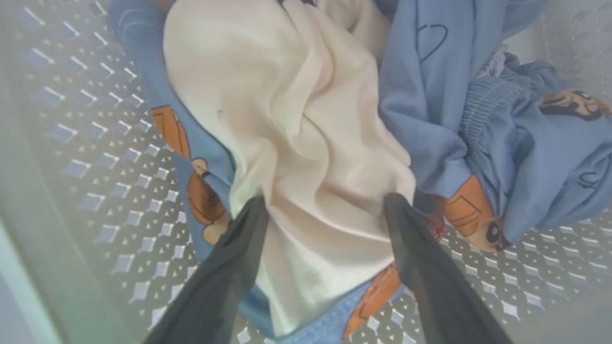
[request] Give me the range from the camera to pixel (30, 311). (Unit: centimetres) Number only.
[reply] 9.2
[request] Tell me the distance between pixel (574, 5) and pixel (30, 311). (Unit: centimetres) Number only.
[reply] 26.6
[request] Could you figure out which of pixel (574, 5) and pixel (299, 324) is farther away?
[reply] pixel (574, 5)
[request] So which is further, pixel (49, 61) or pixel (538, 290)?
[reply] pixel (538, 290)
[request] I'm checking: pixel (306, 199) further than 7 cm from the camera? Yes or no?
[reply] yes
[request] what's the real distance pixel (299, 324) to pixel (306, 199)
(Unit: centimetres) Number only.
[reply] 4.3
[request] How much distance lies between pixel (140, 329) and pixel (538, 290), point to point, in centimetres? Number only.
[reply] 17.5
